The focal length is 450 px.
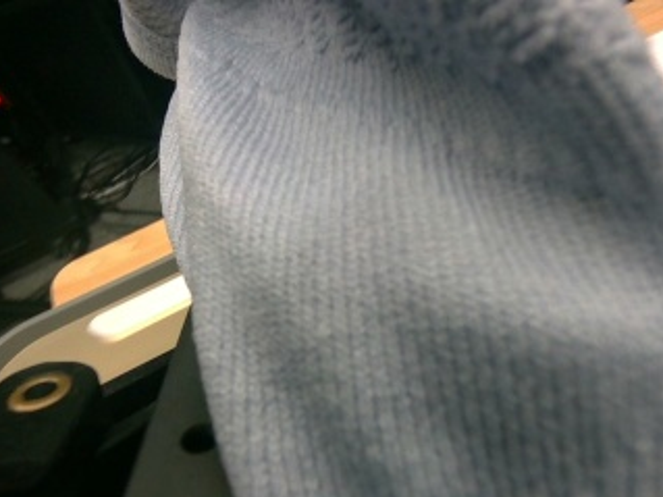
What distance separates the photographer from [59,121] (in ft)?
5.369

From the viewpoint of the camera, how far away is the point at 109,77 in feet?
4.817

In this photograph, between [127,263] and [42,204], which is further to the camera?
[42,204]

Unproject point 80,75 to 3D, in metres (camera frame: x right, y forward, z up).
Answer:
(-0.800, 1.477, 0.551)

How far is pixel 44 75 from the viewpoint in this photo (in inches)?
58.84

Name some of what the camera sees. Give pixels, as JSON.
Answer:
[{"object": "pale blue knitted cloth", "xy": [456, 271]}]

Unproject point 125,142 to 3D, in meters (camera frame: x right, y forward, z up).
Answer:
(-0.747, 1.682, 0.387)

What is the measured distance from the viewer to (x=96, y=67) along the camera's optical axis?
56.92 inches

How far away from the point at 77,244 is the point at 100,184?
0.347 metres

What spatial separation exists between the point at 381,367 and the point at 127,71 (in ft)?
5.396

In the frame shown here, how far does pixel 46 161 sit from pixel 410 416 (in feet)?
6.289

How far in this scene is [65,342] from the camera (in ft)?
0.837

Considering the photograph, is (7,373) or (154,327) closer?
(7,373)

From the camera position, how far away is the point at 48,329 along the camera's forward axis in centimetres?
24.7

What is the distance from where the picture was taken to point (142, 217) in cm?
152.9

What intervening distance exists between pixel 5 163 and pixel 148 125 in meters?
0.474

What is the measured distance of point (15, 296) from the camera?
1.292m

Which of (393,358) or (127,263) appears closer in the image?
(393,358)
